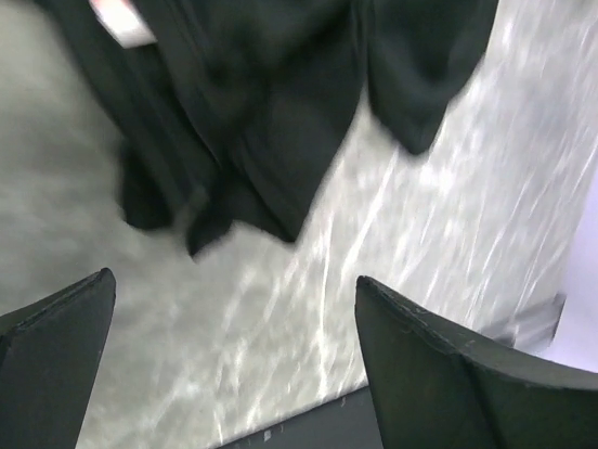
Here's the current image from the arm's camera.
Tell me how far the end effector's fingertips are from the black cloth at (x=233, y=111). [cm] Answer: ~7.2 cm.
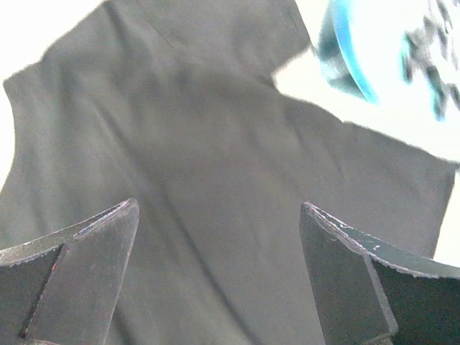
Tell me how far the end effector's fingertips are from the black cloth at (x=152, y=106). [cm] Answer: ~14.8 cm.
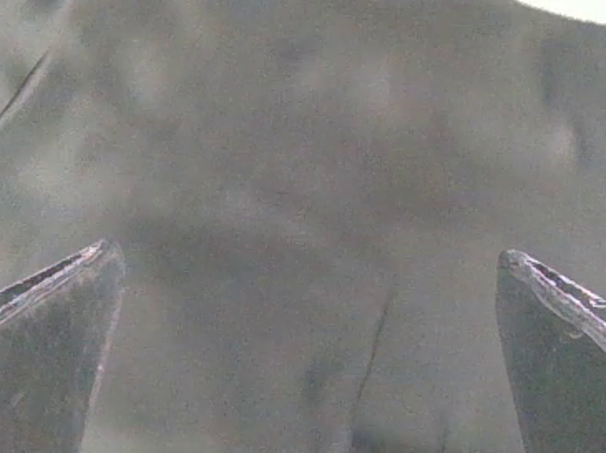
Tell me how far the end effector's fingertips are from the black cloth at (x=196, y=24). [cm] Answer: ~10.3 cm.
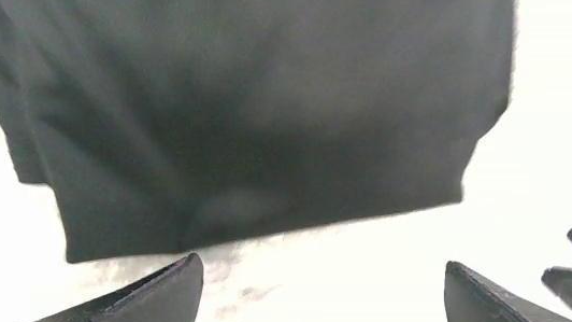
Tell me how far the end effector's fingertips are from the black cloth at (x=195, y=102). [cm] Answer: ~9.6 cm.
